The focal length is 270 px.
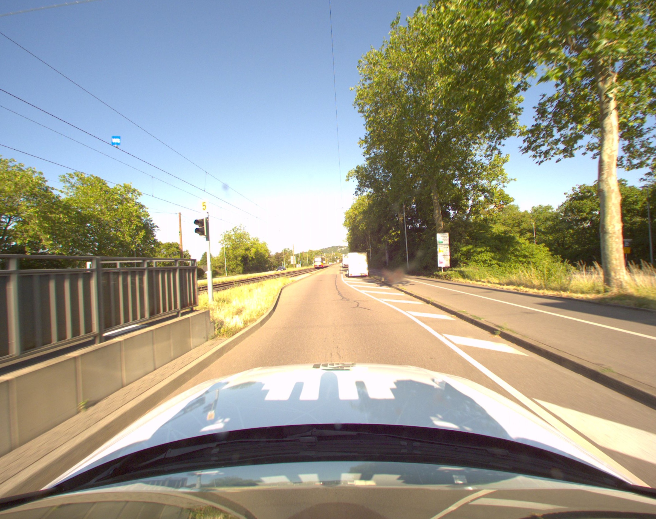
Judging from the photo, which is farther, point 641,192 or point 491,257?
point 641,192

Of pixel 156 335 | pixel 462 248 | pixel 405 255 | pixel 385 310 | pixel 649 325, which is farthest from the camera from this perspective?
pixel 405 255

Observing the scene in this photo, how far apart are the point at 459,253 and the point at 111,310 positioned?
1889cm

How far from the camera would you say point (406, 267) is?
2871cm

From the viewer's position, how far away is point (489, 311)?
6732 millimetres

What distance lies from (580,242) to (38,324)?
53.8 metres

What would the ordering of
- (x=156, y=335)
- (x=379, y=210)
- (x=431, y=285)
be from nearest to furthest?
(x=156, y=335) < (x=431, y=285) < (x=379, y=210)

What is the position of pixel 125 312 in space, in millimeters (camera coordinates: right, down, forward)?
(-2542, 653, 3360)

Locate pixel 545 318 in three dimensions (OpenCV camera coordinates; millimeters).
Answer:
(4752, 1270, 5721)

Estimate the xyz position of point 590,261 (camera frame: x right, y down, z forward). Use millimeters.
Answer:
(36894, 251, 36864)

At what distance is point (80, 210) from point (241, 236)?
43.3 metres

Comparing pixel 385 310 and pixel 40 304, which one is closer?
pixel 40 304

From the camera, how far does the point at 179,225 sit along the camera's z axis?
45.9m

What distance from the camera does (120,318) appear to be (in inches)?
129

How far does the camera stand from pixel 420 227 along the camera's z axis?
38.9 metres

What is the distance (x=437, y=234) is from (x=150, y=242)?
37.5 m

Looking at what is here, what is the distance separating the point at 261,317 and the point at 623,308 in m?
8.62

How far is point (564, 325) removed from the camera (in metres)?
5.09

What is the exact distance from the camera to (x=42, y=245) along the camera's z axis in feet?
79.5

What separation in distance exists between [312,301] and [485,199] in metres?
22.6

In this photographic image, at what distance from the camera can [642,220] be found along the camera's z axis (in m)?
32.6

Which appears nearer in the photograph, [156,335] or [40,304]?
[40,304]

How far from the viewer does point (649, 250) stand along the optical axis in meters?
28.5
